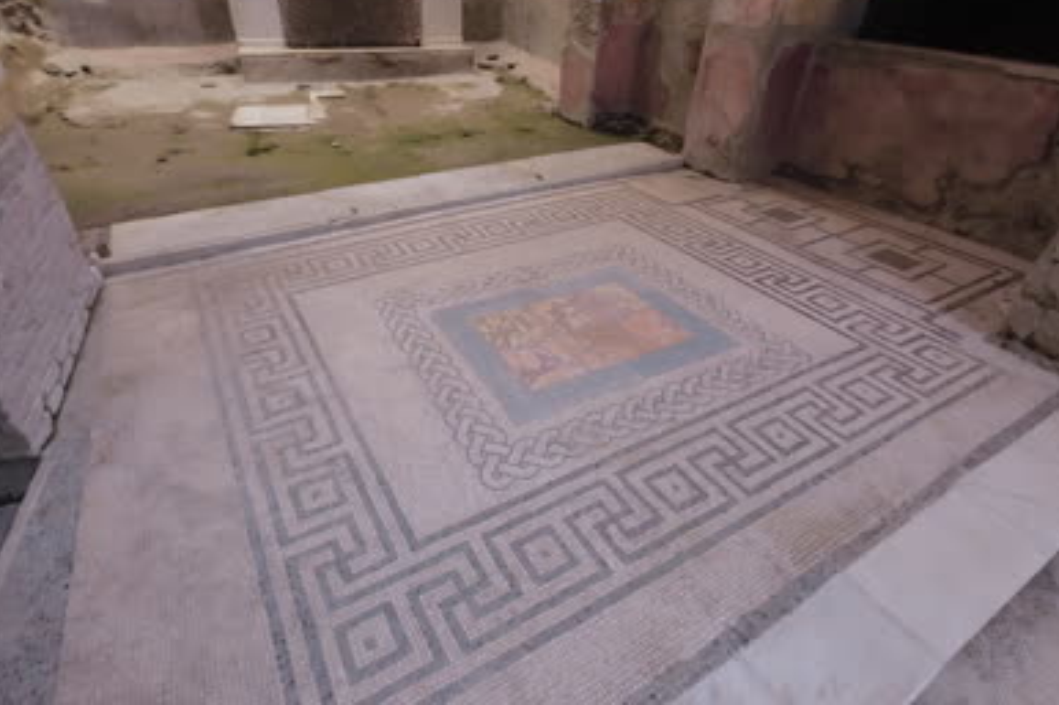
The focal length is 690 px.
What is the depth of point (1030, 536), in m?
1.812
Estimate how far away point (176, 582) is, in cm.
173.5
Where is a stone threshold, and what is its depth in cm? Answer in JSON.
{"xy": [363, 204], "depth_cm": 332.7}
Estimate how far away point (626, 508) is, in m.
1.909
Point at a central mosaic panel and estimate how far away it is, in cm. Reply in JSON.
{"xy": [574, 360], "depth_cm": 238.0}
